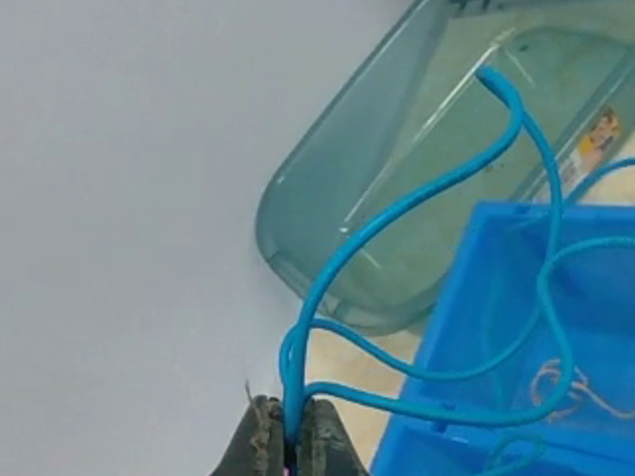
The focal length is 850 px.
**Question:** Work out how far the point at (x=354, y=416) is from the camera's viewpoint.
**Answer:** It's roughly 688 millimetres from the lens.

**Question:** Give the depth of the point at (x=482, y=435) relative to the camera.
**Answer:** Depth: 483 millimetres.

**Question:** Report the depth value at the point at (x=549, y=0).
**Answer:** Roughly 796 millimetres from the viewpoint.

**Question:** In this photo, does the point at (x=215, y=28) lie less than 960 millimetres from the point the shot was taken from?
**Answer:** yes

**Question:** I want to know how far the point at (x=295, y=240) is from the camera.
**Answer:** 755 millimetres.

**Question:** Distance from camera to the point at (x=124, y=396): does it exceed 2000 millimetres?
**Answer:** no

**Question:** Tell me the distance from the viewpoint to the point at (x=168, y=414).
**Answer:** 701 millimetres from the camera.

